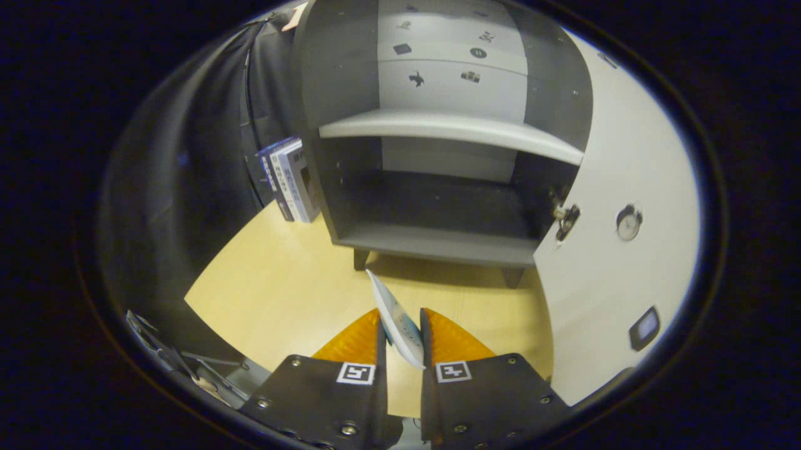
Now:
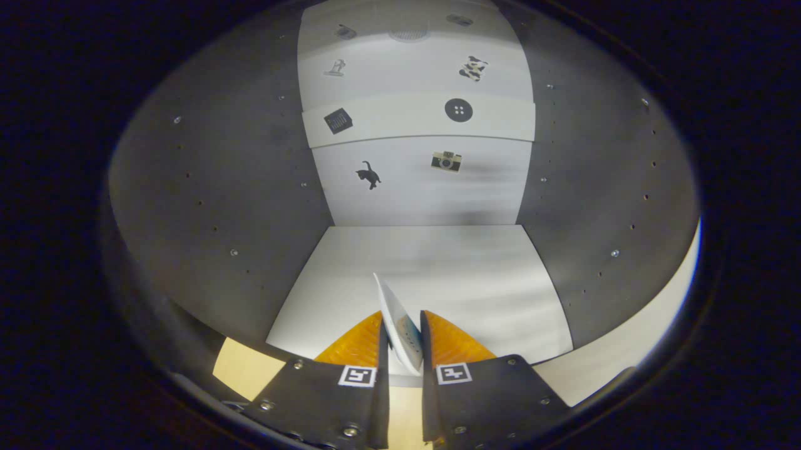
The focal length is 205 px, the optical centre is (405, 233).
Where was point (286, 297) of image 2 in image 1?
[346, 118]
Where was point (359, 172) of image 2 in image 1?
[410, 76]
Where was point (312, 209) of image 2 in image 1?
[372, 90]
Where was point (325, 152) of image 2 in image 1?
[388, 63]
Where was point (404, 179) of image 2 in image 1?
[441, 83]
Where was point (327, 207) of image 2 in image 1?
[378, 98]
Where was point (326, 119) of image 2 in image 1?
[394, 47]
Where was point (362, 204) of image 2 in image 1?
[407, 97]
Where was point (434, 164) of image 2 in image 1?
[462, 76]
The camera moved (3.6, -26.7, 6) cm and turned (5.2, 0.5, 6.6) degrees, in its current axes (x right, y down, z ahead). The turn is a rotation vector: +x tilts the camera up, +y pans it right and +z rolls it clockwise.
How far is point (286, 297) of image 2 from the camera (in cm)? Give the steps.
Same point in image 1: (346, 118)
Lens distortion: too large to triangulate
Depth ≈ 22.2 cm
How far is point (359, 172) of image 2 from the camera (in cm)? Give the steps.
Same point in image 1: (410, 76)
Lens distortion: too large to triangulate
Depth ≈ 31.3 cm
